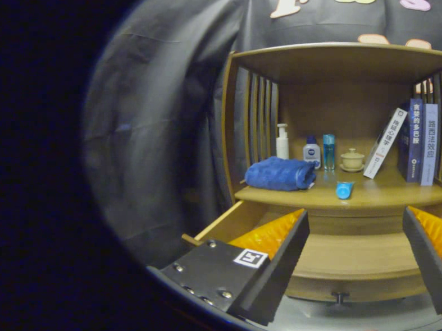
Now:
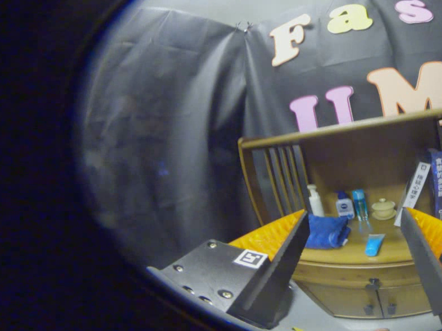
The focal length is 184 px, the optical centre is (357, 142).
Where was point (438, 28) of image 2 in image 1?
[432, 17]
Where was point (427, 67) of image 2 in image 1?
[413, 43]
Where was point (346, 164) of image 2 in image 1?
[320, 112]
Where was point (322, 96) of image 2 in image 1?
hidden
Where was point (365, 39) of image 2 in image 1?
[364, 11]
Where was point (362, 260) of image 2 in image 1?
[332, 202]
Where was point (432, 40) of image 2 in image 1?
[424, 24]
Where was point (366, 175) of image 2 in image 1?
[338, 127]
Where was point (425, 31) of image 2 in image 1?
[420, 17]
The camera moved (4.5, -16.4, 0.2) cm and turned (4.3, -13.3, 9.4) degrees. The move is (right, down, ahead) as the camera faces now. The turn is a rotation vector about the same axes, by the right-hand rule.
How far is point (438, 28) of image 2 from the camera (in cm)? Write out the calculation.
In image 1: (432, 17)
Lens distortion: too large to triangulate
Depth ≈ 71.0 cm
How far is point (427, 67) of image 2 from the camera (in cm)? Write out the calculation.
In image 1: (413, 43)
Lens distortion: too large to triangulate
Depth ≈ 70.1 cm
